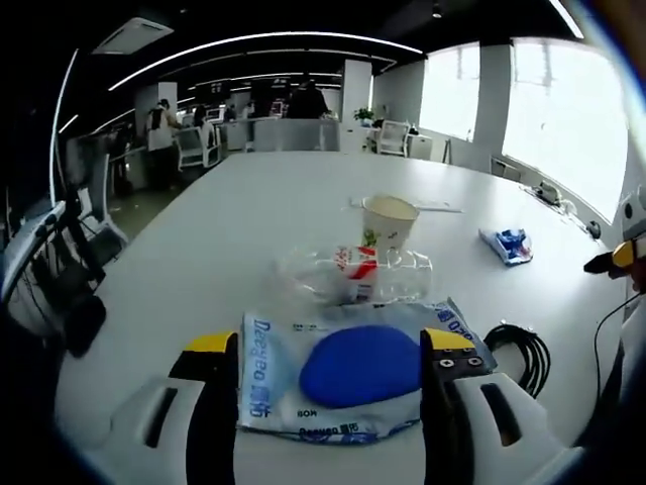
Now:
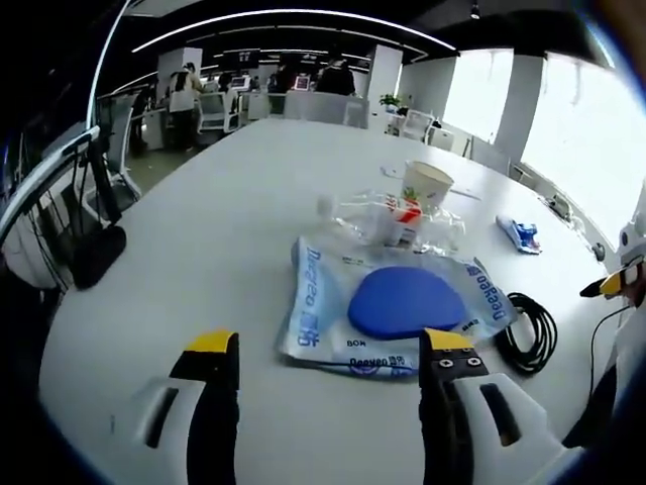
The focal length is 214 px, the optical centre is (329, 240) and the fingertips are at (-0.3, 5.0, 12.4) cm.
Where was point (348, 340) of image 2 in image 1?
[299, 410]
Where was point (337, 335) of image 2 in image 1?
[288, 407]
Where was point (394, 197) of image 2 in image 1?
[345, 250]
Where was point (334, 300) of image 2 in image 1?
[285, 372]
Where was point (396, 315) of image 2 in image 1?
[351, 382]
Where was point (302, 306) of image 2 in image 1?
[251, 381]
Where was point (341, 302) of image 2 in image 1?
[292, 373]
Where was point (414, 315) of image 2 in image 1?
[372, 380]
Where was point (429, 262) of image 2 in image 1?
[393, 314]
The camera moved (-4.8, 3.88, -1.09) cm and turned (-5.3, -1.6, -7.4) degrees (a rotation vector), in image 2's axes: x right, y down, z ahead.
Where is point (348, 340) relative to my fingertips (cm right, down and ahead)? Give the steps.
Match in image 1: (299, 410)
Lens distortion: too large to triangulate
Depth ~ 14.2 cm
Right of the camera ~ 1.4 cm
Down from the camera ~ 7.2 cm
From the fingertips = (right, down, depth) - fingertips = (1.4, 7.2, 14.2) - (-0.3, 5.0, 12.4) = (1.7, 2.2, 1.8) cm
If I closed now, would that point be between the fingertips? no
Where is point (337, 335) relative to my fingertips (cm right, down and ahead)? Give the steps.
Match in image 1: (288, 407)
Lens distortion: too large to triangulate
Depth ~ 14.3 cm
Right of the camera ~ 0.6 cm
Down from the camera ~ 6.8 cm
From the fingertips = (right, down, depth) - fingertips = (0.6, 6.8, 14.3) - (-0.3, 5.0, 12.4) = (0.9, 1.8, 1.9) cm
If I closed now, would that point be between the fingertips? no
